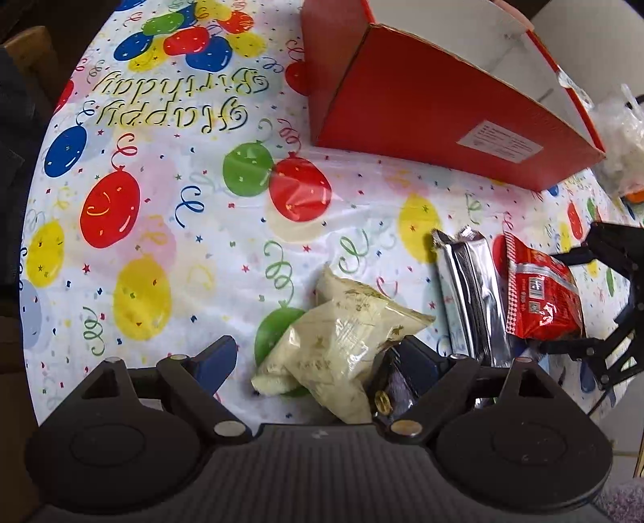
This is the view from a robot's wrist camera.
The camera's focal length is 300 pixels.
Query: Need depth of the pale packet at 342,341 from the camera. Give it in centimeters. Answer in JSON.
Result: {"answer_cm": 13}
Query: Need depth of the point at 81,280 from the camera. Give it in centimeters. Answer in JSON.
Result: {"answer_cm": 14}
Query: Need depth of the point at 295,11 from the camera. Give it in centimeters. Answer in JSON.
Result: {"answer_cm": 24}
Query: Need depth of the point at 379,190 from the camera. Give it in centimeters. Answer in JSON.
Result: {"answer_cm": 21}
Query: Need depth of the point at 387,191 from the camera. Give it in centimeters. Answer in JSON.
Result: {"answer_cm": 21}
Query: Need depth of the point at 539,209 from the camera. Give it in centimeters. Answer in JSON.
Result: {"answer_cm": 27}
